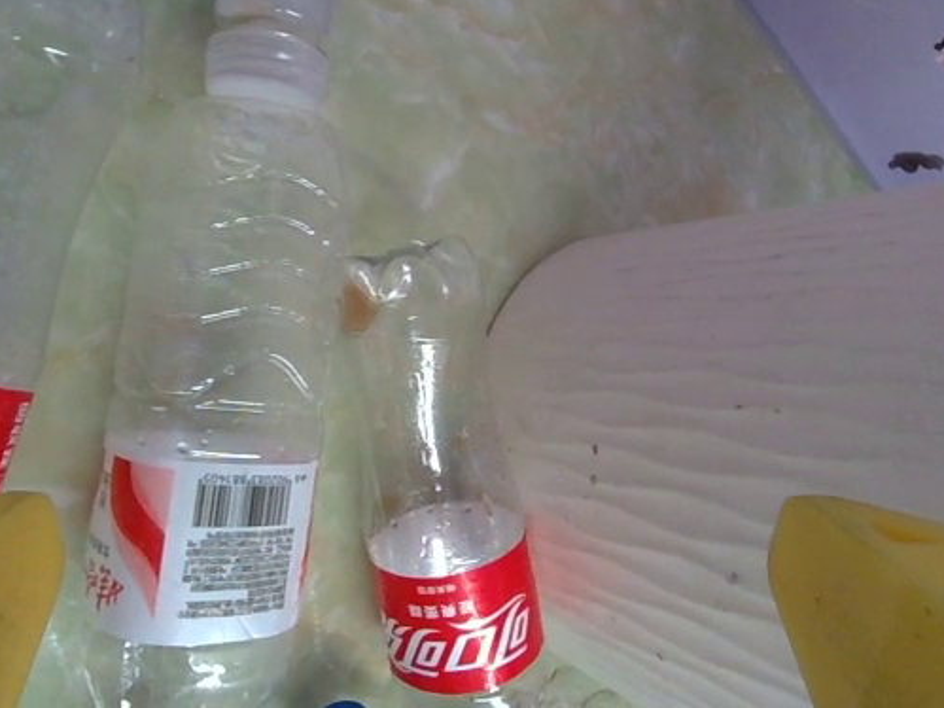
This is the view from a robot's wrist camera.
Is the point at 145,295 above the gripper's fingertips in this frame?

Yes.

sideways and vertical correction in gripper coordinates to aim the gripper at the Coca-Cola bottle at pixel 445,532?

Right: 12 mm / down: 152 mm.

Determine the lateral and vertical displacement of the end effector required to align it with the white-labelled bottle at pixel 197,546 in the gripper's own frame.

Left: 59 mm / down: 95 mm.

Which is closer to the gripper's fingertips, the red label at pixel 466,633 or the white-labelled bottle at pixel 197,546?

The white-labelled bottle.

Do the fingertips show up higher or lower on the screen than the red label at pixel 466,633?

Higher.

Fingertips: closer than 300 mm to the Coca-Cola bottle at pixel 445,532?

Yes.

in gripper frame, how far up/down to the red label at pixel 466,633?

Down: 170 mm.

